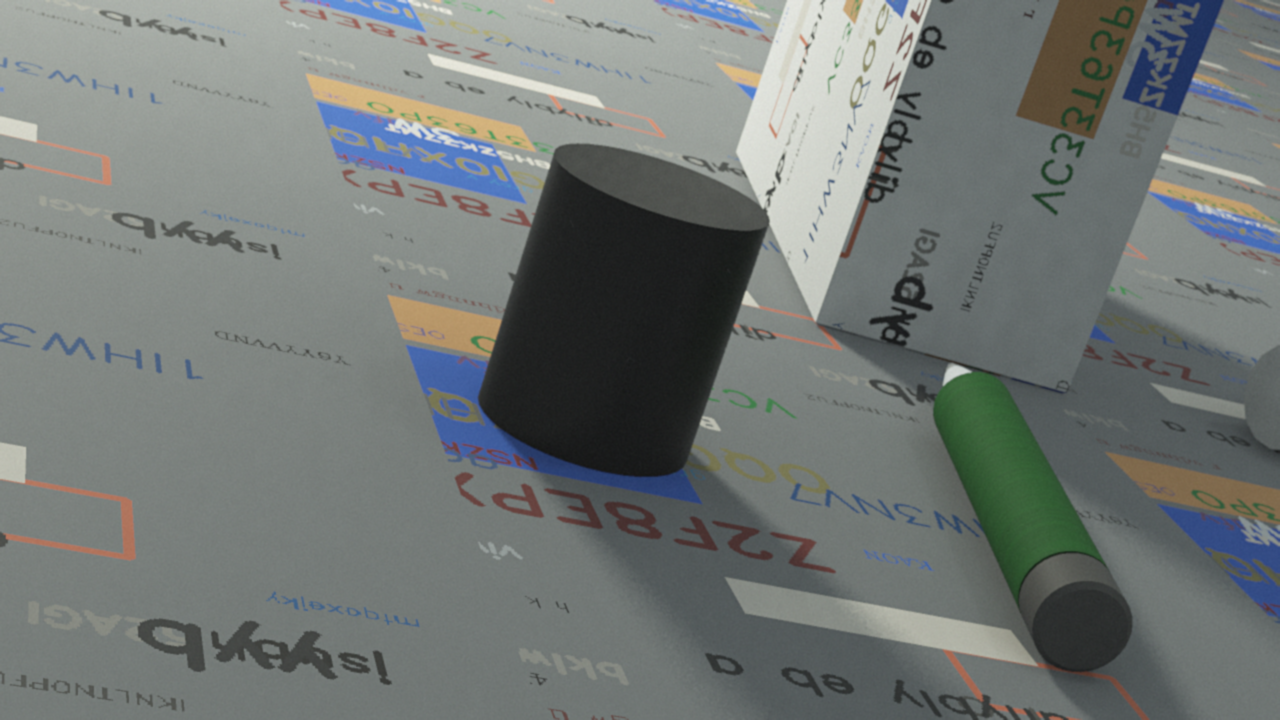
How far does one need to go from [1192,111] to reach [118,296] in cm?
74.0

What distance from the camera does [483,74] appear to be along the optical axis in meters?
0.639

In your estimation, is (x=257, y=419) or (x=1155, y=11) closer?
(x=257, y=419)

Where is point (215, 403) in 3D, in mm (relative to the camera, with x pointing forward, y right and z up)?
(355, -67, -7)

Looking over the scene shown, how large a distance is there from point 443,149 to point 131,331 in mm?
184

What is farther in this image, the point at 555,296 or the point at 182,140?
the point at 182,140

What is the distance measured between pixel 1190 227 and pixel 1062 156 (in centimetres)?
28.1

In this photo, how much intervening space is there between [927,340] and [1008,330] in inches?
0.73

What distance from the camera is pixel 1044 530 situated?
376 mm

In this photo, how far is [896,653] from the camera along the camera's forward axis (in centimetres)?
34.7

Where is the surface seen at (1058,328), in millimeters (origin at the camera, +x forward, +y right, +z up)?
(509, 95, 7)

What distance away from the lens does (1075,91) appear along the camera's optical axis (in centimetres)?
49.0

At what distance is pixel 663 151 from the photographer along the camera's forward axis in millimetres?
619

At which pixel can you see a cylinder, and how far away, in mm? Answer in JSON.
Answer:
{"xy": [621, 310], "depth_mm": 370}

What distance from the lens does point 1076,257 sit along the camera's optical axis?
0.503 metres

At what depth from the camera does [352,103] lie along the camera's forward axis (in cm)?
56.1

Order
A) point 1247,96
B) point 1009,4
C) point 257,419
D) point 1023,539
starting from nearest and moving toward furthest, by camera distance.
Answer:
1. point 257,419
2. point 1023,539
3. point 1009,4
4. point 1247,96

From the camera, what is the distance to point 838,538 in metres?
0.385
